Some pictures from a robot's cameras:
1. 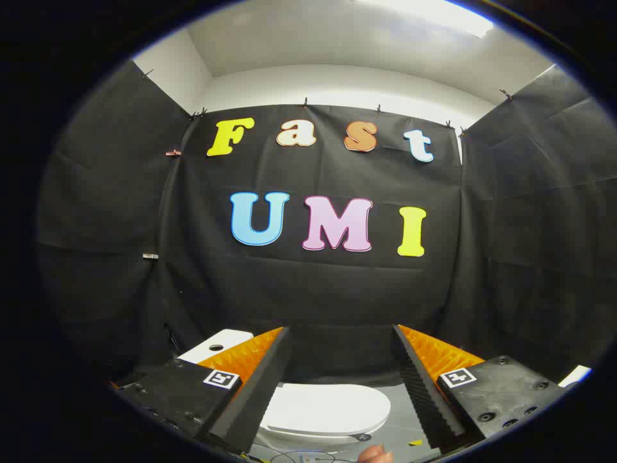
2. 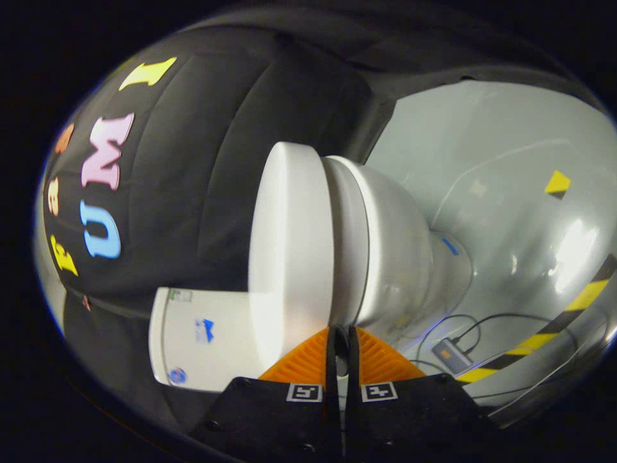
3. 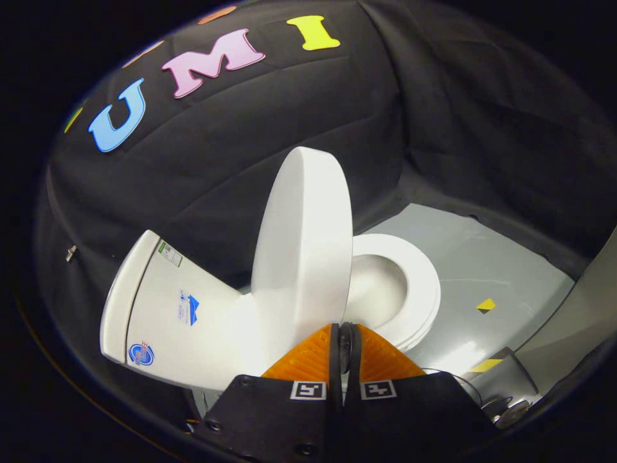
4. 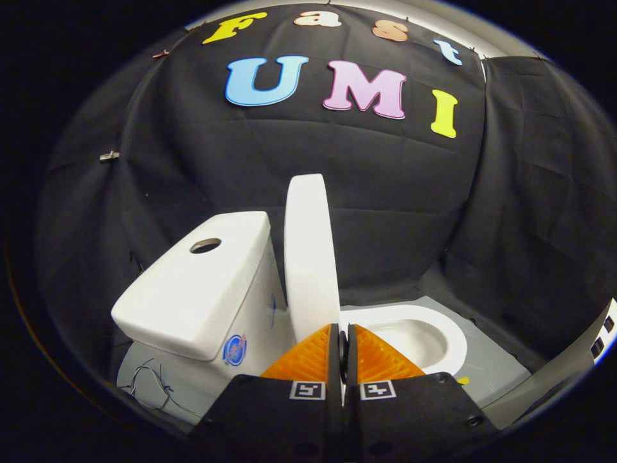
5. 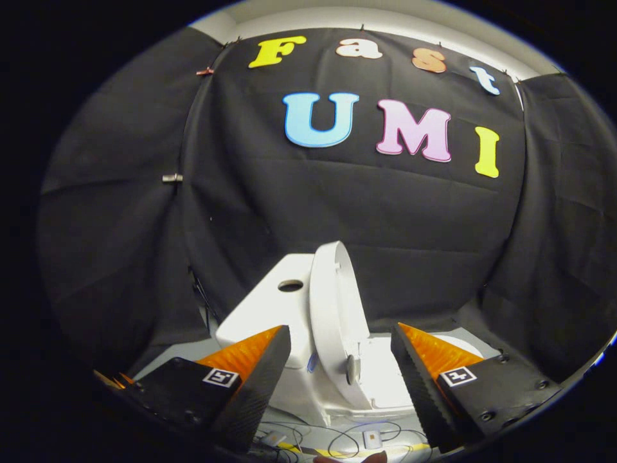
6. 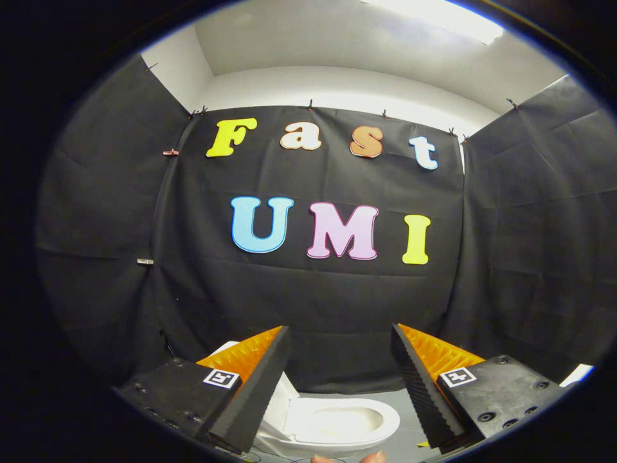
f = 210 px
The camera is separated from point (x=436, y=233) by 103.2 cm.
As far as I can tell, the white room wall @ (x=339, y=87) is 124.6 cm from the camera.
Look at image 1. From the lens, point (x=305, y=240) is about 104.3 cm away.
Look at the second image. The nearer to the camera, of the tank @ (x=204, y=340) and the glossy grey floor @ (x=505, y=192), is the glossy grey floor.
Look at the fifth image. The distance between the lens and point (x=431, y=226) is 81.5 cm.
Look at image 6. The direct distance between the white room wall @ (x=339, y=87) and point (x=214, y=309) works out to 188.1 cm.
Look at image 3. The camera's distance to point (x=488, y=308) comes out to 43.0 cm.
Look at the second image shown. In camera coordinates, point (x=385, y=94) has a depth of 66.2 cm.
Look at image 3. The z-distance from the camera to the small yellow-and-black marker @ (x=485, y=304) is 44.7 cm.
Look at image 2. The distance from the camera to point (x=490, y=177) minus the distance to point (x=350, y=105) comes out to -39.9 cm.
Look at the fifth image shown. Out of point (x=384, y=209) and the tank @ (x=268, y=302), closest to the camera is the tank @ (x=268, y=302).
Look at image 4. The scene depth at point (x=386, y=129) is 70.9 cm.
